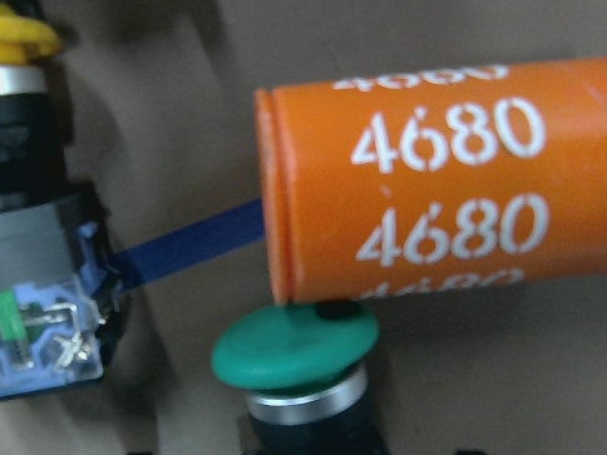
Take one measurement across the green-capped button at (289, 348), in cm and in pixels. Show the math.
Physical size ≈ 3.6 cm
Edges: (215, 348), (370, 348)
Size in pixels = 370 − 215 = 155 px
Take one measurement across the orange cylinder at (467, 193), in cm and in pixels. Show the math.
Physical size ≈ 4.3 cm
Edges: (455, 69), (476, 285)
Size in pixels = √((476 − 455)² + (285 − 69)²) = 217 px
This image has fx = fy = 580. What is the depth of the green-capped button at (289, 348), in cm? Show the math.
Distance from the camera = focal length × physical size ÷ size in pixels = 580 × 3.6 ÷ 155 = 13.5 cm
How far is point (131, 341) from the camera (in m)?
0.152
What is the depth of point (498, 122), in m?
0.105
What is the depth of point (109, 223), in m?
0.146
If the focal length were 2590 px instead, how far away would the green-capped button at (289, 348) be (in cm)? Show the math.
Distance from the camera = focal length × physical size ÷ size in pixels = 2590 × 3.6 ÷ 155 = 60.2 cm
